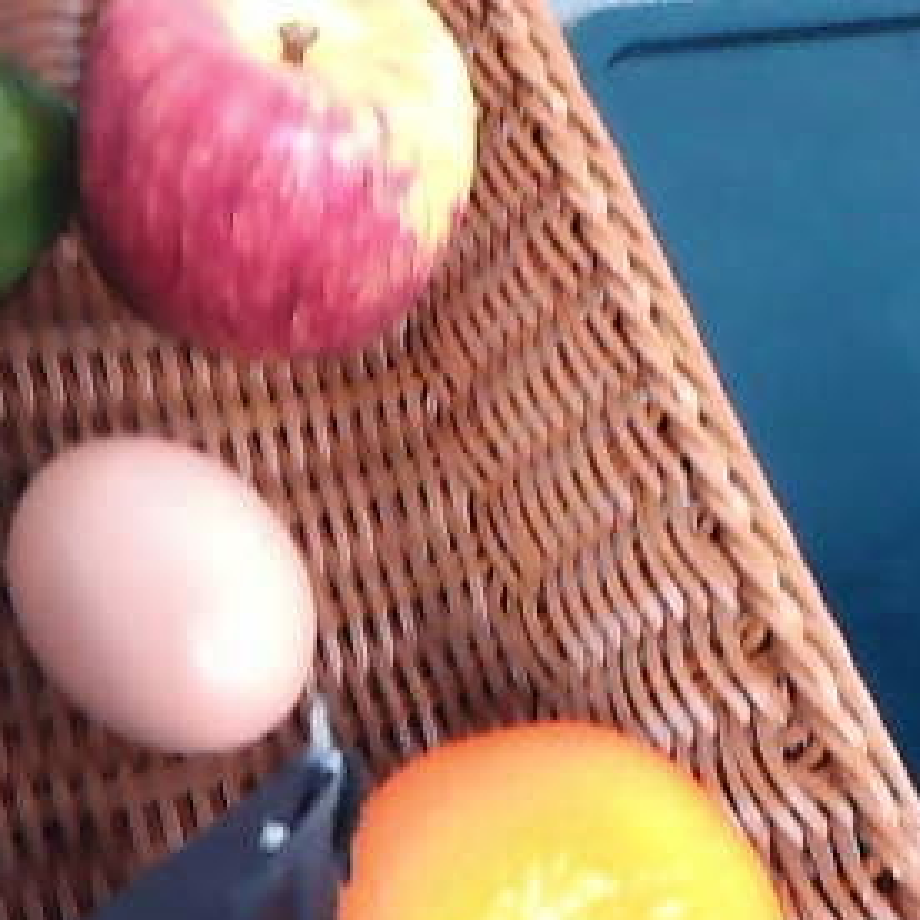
(1) Cropping away the half of the image without the pale egg @ (158, 585), which half would be kept, right or left?
Solution: left
(2) Suppose someone pokes the pale egg @ (158, 585) so it slides left in the picture; does it go toward the centre or away from the centre of the frame?
Solution: away from the centre
